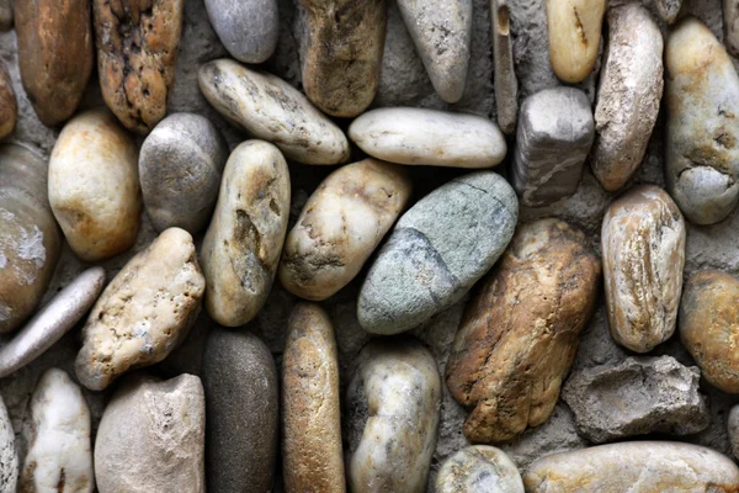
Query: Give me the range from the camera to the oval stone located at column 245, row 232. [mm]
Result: 783 millimeters
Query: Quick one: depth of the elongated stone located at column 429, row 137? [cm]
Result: 79.4 centimeters
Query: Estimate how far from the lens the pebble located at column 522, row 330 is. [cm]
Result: 81.0 centimeters
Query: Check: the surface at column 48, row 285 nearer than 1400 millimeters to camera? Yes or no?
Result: Yes
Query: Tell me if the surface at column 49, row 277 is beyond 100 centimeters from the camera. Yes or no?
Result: No
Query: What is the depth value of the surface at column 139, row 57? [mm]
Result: 783 millimeters
